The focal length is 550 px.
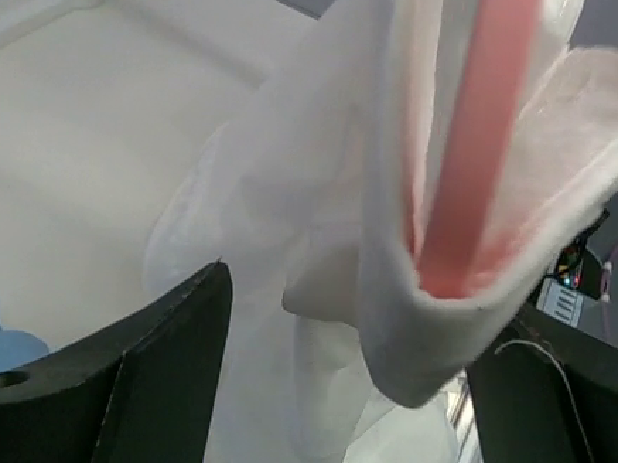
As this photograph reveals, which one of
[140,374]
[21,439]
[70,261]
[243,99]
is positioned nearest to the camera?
[21,439]

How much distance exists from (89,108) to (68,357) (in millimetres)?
636

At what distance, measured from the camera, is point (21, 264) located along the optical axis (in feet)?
1.766

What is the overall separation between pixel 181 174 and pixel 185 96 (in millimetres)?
128

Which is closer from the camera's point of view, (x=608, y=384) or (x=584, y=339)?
(x=608, y=384)

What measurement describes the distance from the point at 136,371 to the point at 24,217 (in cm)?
54.6

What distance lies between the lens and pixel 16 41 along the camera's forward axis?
711mm

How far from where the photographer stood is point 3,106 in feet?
2.116

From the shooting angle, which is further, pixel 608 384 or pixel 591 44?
pixel 591 44

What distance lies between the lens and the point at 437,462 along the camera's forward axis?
1.573ft

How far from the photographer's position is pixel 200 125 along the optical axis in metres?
0.671

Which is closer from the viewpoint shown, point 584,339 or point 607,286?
point 584,339

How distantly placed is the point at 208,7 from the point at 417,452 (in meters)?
0.663

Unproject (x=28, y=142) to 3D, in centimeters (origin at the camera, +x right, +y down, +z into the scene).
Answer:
(-30.6, -9.8, 62.2)

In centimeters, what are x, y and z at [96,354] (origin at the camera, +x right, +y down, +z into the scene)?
(-3.3, 1.9, 8.9)

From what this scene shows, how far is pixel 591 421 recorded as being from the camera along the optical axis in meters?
0.067

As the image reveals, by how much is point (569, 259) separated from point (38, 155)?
60.8cm

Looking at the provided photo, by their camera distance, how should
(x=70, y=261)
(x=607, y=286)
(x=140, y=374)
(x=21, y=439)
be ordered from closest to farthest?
(x=21, y=439), (x=140, y=374), (x=70, y=261), (x=607, y=286)

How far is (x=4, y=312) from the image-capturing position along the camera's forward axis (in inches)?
20.04

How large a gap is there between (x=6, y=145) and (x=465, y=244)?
656 millimetres

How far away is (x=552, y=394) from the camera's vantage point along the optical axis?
0.261ft

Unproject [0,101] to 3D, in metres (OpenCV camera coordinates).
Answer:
(-0.353, -0.150, 0.650)

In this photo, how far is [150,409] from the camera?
0.093 metres
